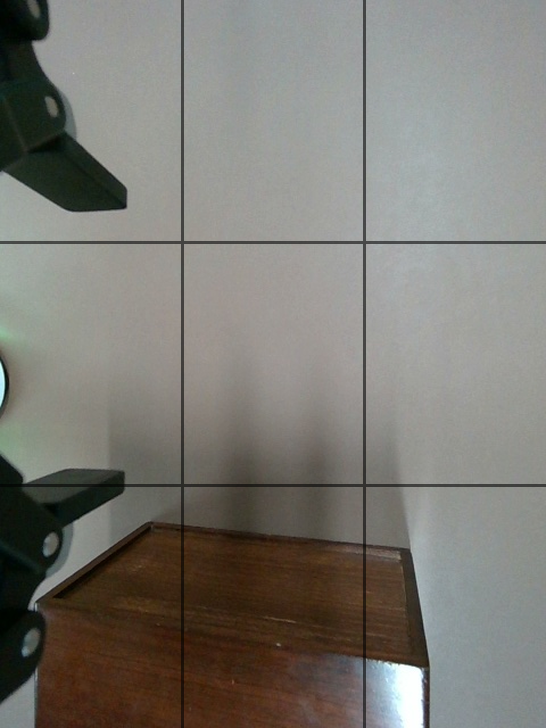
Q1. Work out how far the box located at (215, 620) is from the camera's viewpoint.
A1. roughly 38.0 cm

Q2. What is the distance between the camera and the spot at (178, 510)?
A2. roughly 59.8 cm

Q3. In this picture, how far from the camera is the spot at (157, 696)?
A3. roughly 37.4 cm

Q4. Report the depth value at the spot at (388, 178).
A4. roughly 52.8 cm

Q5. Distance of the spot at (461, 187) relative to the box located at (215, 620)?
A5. roughly 52.3 cm

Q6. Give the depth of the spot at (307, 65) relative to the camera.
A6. roughly 54.8 cm

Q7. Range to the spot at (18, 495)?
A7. roughly 8.7 cm

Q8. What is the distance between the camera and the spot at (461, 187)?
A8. roughly 50.8 cm

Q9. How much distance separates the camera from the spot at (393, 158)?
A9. roughly 52.6 cm

